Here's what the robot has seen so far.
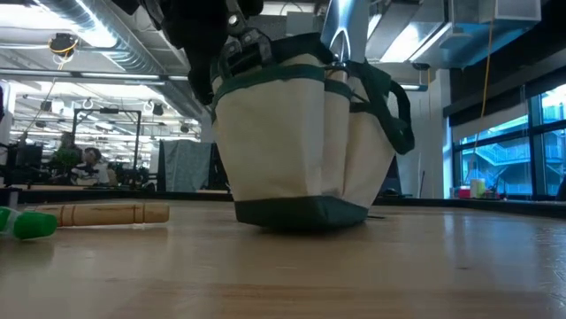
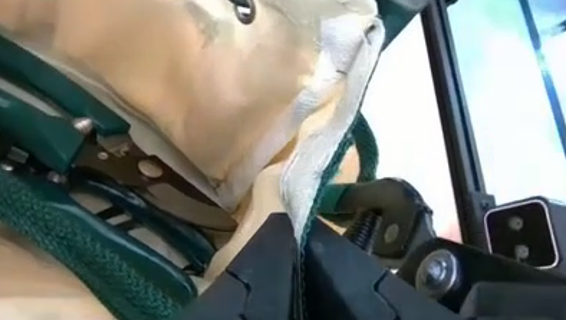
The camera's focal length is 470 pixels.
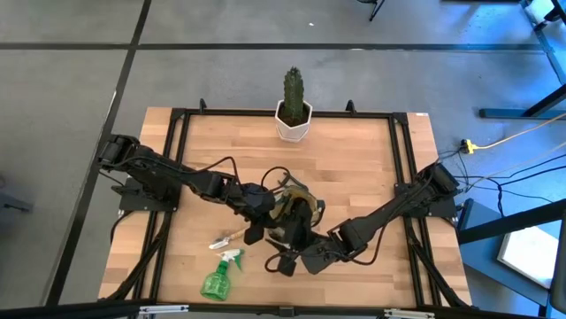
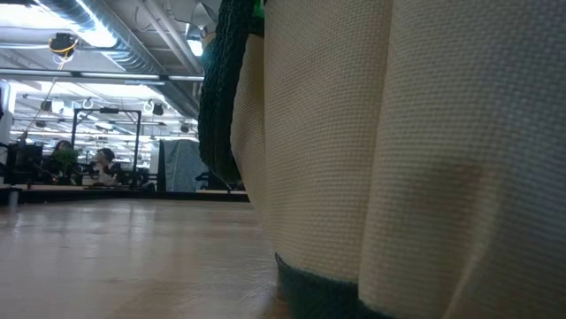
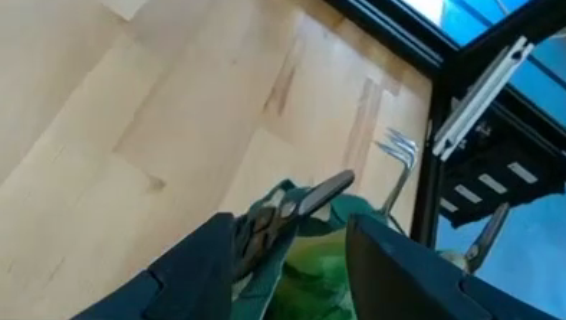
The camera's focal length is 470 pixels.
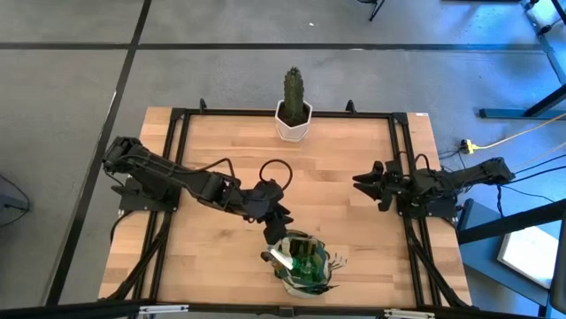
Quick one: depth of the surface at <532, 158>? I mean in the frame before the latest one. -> Approximately 25.1 in.
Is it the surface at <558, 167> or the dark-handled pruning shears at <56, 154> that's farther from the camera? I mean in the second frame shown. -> It would be the surface at <558, 167>.
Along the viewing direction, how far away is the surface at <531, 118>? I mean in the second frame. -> 79.5 in or so.
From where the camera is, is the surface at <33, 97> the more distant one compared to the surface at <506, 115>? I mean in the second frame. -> no
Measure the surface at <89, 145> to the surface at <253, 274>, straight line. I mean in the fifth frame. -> Close to 7.2 in.
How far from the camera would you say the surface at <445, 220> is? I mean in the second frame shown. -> Roughly 13.3 in from the viewpoint.
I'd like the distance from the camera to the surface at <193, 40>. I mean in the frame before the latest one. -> Depth: 16.7 in.
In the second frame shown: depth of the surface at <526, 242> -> About 12.0 in from the camera.
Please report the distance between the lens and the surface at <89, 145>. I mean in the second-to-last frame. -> Around 13.2 in.
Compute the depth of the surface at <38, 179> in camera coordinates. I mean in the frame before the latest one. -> That's 12.0 in.
